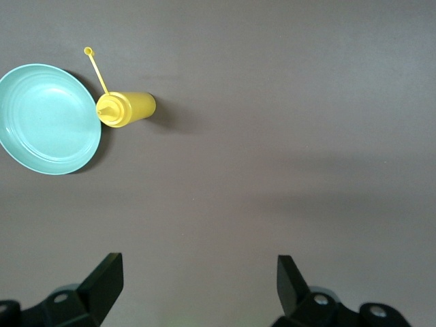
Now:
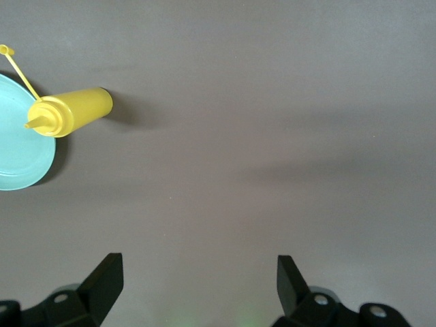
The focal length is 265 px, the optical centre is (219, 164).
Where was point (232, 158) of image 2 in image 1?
[255, 168]
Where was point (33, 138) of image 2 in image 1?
[80, 131]
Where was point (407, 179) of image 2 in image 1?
[414, 205]
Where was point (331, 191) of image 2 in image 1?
[342, 209]
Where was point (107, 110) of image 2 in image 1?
[150, 113]
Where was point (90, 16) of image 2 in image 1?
[149, 33]
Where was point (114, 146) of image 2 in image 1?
[150, 145]
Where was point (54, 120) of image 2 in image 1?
[117, 111]
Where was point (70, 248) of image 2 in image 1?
[92, 238]
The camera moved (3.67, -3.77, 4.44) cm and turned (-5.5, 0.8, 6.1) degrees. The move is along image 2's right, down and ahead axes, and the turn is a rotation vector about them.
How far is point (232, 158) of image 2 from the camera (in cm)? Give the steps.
Same point in image 1: (255, 168)
Lens distortion: small
Without the rotation = (255, 168) rotated by (5.5, -0.8, -6.1) degrees = (250, 139)
Shift in y = 139 - 158 = -19 px
Pixels from centre = 139 - 164 = -25 px
Depth = (focal length * move down - pixels from centre * move ahead) / shift = (265 * (-3.77) - (-25) * 4.44) / (-19) = (-999.05 - (-111)) / (-19) = -888.05 / (-19) = 46.7 cm
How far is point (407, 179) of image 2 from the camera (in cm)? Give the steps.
Same point in image 1: (414, 205)
Lens distortion: small
Without the rotation = (414, 205) rotated by (5.5, -0.8, -6.1) degrees = (409, 159)
Shift in y = 159 - 179 = -20 px
Pixels from centre = 159 - 164 = -5 px
Depth = (focal length * move down - pixels from centre * move ahead) / shift = (265 * (-3.77) - (-5) * 4.44) / (-20) = (-999.05 - (-22.2)) / (-20) = -976.85 / (-20) = 48.8 cm
